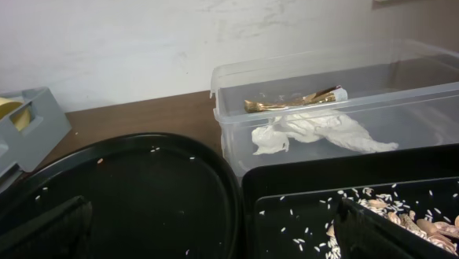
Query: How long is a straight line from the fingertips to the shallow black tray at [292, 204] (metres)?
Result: Approx. 0.229 meters.
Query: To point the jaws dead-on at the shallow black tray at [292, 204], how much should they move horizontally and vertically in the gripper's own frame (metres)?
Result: Right by 0.093 meters, then down by 0.142 meters.
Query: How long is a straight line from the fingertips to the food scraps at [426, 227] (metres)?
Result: Approx. 0.258 meters.
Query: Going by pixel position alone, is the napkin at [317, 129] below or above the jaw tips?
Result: Above.
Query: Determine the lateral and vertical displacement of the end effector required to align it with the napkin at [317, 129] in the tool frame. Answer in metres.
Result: Right by 0.154 meters, then down by 0.103 meters.
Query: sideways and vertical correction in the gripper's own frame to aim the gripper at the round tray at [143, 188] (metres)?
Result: Left by 0.098 meters, then down by 0.171 meters.
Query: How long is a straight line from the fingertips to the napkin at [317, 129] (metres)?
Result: Approx. 0.323 meters.
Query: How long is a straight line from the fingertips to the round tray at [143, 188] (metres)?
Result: Approx. 0.291 meters.
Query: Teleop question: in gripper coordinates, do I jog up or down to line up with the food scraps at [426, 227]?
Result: Down.
